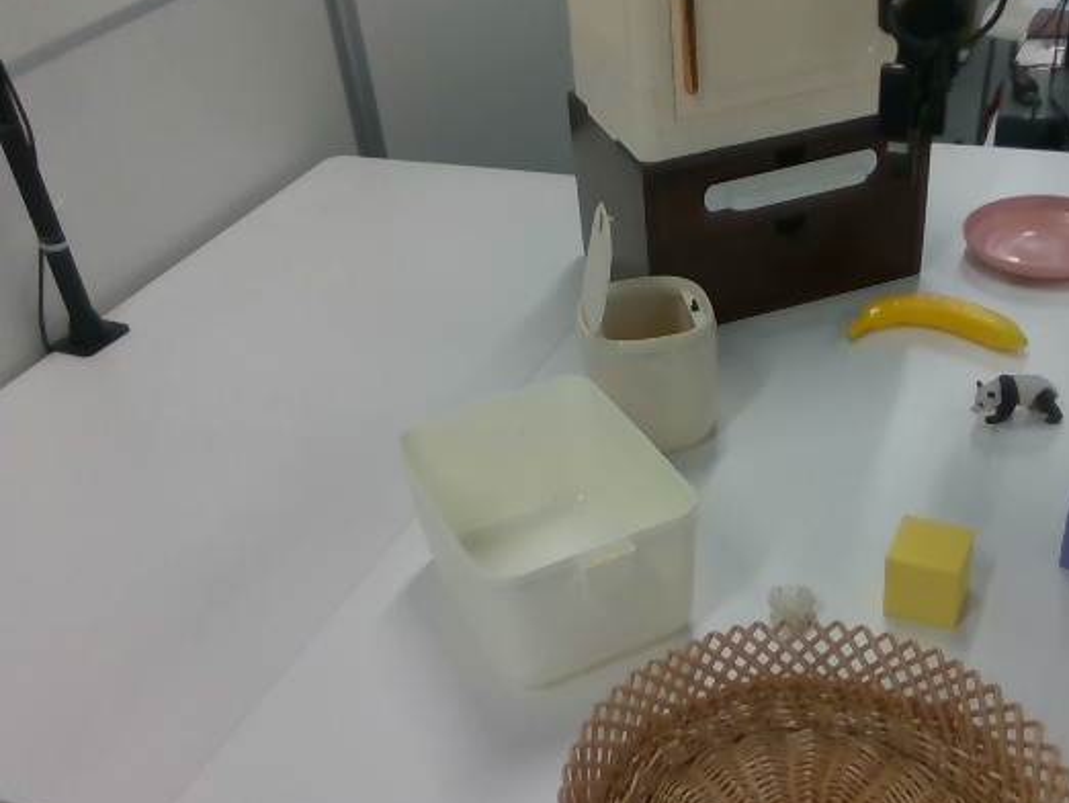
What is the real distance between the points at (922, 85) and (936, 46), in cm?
3.9
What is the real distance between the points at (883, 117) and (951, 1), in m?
0.10
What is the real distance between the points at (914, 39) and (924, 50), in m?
0.02
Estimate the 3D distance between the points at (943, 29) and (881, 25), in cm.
5.2
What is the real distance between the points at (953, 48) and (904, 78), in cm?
12.9
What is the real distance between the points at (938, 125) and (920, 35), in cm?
13.6
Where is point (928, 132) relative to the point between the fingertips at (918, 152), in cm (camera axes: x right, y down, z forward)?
1.5, -2.6, 2.8
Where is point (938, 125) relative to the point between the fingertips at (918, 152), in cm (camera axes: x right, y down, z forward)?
2.3, -2.9, 2.0
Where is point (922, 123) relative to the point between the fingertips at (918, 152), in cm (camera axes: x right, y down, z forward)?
0.9, -3.3, 2.6
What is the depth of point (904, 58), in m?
1.03
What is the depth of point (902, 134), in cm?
103.2
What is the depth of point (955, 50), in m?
1.11
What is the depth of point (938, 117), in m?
1.13
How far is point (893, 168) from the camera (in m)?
1.07
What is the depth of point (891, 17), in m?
1.02
